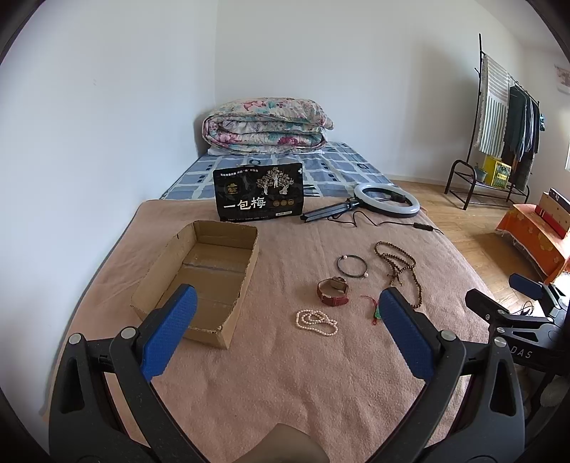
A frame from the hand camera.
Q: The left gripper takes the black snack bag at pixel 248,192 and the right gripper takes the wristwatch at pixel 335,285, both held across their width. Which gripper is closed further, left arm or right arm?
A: Right arm
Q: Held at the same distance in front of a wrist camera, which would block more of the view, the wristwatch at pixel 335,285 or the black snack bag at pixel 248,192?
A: The black snack bag
